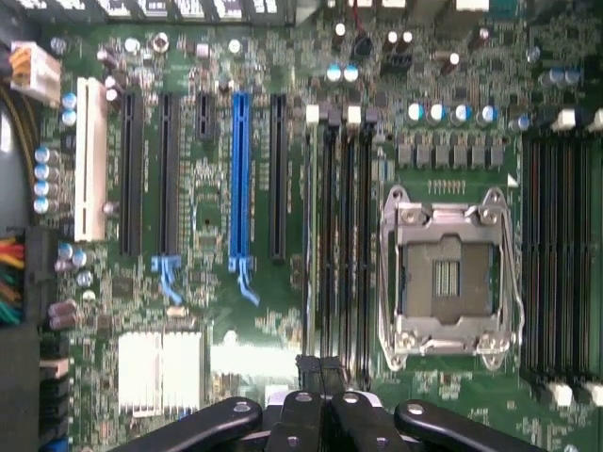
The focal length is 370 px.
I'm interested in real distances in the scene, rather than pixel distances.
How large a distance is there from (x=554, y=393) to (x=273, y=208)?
0.181 metres

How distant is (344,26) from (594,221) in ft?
0.599

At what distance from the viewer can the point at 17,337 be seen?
17.2 centimetres

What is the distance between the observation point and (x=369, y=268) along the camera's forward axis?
20.8cm

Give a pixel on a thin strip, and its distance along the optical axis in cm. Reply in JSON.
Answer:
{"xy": [308, 236], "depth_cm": 20.9}

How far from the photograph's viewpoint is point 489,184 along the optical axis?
0.212 meters

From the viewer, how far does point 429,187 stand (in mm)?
211

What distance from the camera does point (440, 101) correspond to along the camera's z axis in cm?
21.2

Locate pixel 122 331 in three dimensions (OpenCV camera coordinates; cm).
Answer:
(-10.1, 5.8, 20.9)

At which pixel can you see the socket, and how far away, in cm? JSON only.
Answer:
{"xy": [448, 273], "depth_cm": 20.8}

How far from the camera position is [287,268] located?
21.0 cm

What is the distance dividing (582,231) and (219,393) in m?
0.227

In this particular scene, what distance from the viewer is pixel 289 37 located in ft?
0.693

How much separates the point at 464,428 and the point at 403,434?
0.014 metres

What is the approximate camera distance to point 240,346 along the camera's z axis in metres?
0.209

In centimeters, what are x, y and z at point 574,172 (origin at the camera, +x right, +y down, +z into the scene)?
(15.6, -3.3, 20.9)
